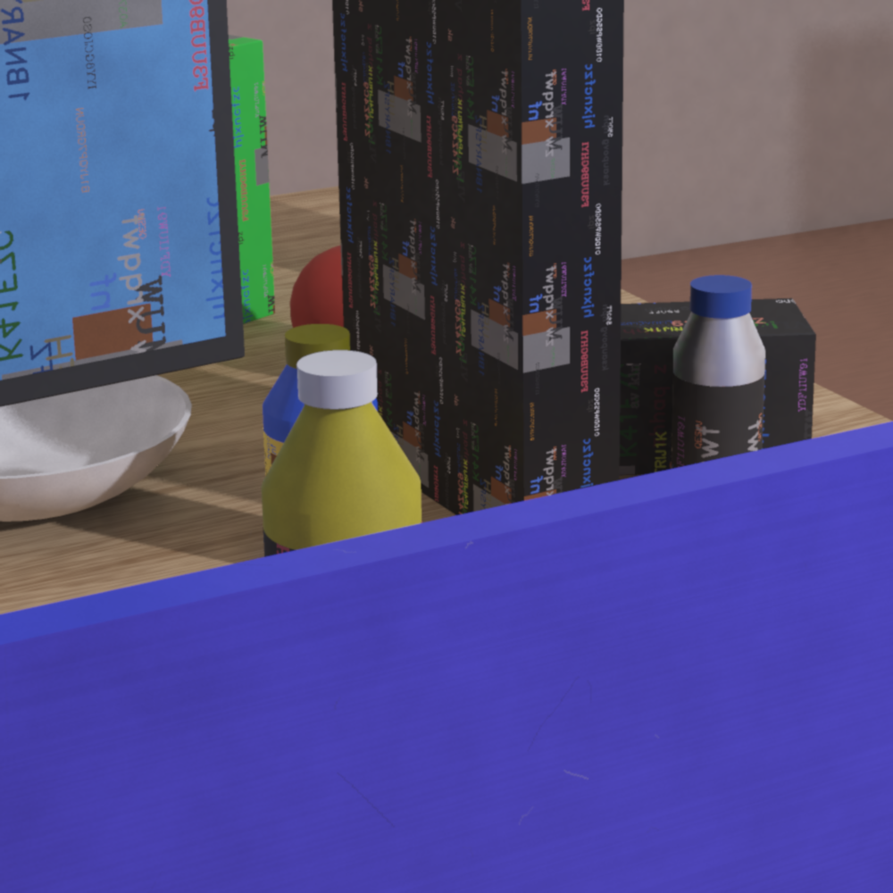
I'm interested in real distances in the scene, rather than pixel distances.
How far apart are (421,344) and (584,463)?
111 mm

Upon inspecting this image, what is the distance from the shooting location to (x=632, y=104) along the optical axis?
4464mm

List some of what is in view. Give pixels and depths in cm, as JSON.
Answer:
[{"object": "bottle", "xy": [717, 375], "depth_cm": 113.0}]

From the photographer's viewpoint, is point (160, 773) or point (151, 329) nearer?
point (160, 773)

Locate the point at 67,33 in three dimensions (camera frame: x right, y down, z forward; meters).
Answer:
(-0.150, -0.163, 0.915)

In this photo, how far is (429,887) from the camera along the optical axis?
0.762 metres

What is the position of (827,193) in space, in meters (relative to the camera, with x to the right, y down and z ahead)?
(0.778, -0.517, 4.724)

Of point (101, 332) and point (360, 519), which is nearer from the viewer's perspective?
point (360, 519)

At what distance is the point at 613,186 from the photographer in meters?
1.061

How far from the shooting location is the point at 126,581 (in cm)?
108.9

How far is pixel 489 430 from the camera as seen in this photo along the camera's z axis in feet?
3.632

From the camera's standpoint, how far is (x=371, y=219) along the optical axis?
117.6 cm

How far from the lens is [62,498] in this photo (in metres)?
1.122

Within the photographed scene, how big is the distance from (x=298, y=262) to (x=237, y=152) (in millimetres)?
175

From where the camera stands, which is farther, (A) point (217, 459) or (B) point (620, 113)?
(A) point (217, 459)

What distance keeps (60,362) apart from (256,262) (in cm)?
50.1

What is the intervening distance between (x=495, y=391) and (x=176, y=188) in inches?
8.15

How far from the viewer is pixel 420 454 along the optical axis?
117.8cm
